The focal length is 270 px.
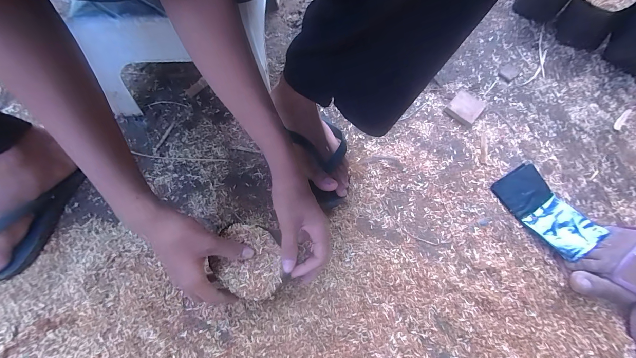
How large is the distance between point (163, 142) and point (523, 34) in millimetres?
796

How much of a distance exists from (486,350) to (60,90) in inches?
23.46

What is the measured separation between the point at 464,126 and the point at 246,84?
0.418 m

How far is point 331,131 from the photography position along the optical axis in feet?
1.586

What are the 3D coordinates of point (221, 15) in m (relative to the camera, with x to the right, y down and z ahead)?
(-0.098, -0.166, 0.273)

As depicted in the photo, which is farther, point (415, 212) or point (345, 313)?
point (415, 212)

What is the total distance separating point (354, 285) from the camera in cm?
41.4

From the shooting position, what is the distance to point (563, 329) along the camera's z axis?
1.314 ft

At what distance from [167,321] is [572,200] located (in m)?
0.686

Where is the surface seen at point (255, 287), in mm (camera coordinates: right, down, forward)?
(-78, 134, 333)

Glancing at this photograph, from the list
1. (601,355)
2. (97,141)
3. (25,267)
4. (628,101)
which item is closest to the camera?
(97,141)

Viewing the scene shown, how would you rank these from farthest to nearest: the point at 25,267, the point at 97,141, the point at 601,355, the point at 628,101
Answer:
the point at 628,101 > the point at 25,267 > the point at 601,355 > the point at 97,141

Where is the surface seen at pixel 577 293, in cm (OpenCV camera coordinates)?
(38.8, 17.1, 40.2)

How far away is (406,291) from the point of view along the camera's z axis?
415mm

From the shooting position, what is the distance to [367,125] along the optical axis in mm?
384

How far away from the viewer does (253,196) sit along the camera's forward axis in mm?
465

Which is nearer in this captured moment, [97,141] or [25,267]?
[97,141]

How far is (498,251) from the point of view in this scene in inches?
17.22

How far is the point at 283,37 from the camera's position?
59.0 cm

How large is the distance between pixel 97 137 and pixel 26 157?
10.02 inches

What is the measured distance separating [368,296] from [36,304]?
0.479 metres

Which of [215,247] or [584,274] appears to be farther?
[584,274]

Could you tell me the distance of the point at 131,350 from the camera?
1.240ft
